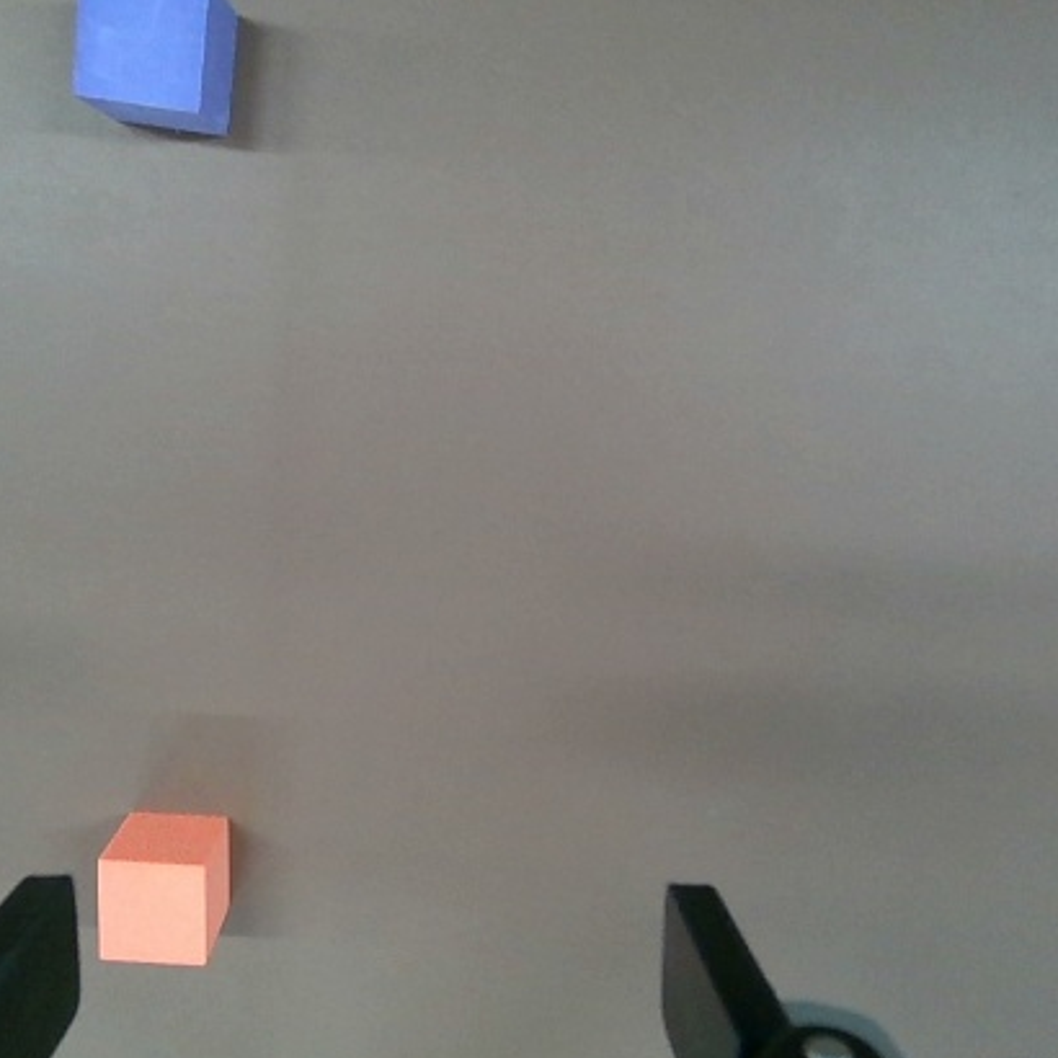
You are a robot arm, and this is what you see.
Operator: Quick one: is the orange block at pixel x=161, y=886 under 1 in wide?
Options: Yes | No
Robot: No
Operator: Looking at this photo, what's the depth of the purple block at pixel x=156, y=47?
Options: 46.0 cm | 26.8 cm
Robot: 46.0 cm
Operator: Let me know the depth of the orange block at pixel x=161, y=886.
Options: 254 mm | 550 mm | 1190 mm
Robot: 550 mm
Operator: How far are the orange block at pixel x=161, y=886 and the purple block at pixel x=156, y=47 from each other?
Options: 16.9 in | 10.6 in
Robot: 16.9 in
